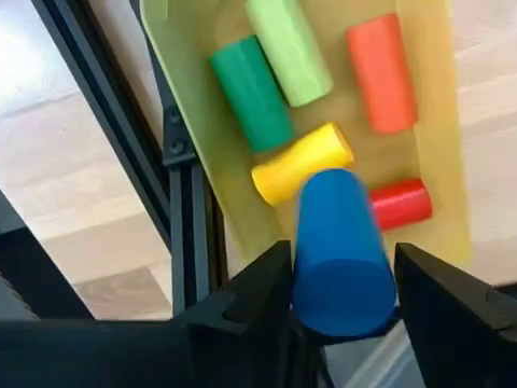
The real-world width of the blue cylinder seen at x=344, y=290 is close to 2.5 cm.
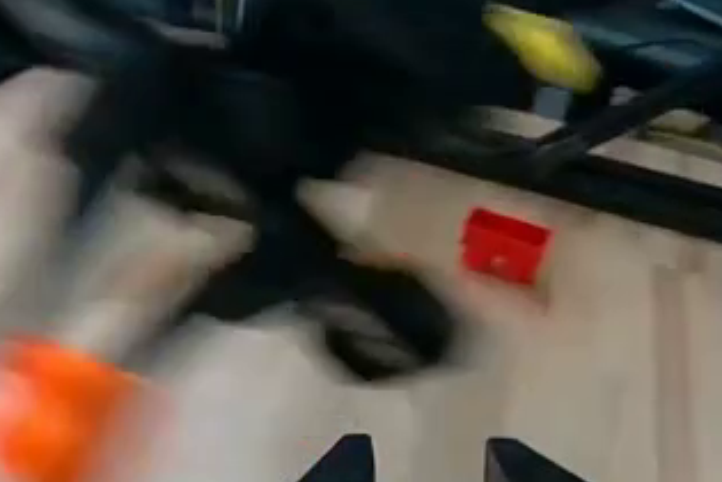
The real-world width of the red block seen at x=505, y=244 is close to 6.1 cm.
